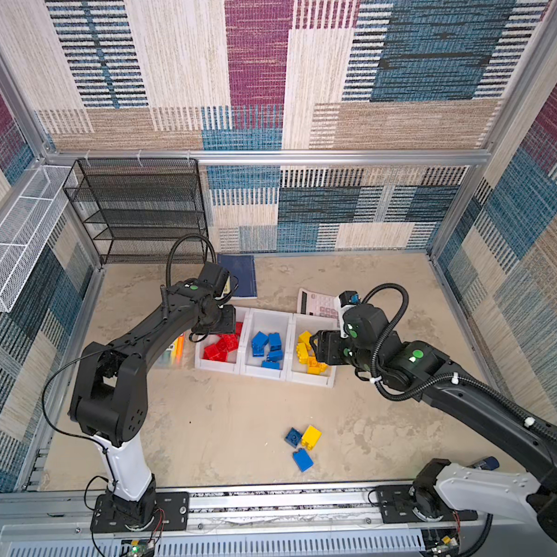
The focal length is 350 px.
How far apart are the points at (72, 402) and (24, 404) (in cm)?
48.6
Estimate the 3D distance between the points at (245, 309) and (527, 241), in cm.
71.4
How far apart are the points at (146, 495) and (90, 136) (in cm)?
86.1
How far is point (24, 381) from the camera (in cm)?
86.6
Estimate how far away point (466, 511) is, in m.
0.739
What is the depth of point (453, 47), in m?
0.779
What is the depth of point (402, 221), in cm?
117.7
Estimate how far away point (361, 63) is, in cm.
79.8
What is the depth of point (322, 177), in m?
1.047
